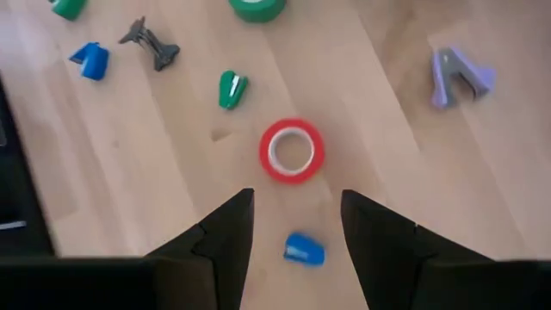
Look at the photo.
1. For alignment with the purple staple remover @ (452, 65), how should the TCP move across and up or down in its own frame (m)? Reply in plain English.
To line the gripper up with the purple staple remover @ (452, 65) in its own frame, it should move 0.149 metres to the right and 0.043 metres up.
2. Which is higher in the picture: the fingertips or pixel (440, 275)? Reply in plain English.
The fingertips are higher in the picture.
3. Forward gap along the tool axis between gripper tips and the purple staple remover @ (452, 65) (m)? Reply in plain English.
The remaining forward travel before the fingers are even with the purple staple remover @ (452, 65) is 0.166 metres.
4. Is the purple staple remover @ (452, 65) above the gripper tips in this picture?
Yes.
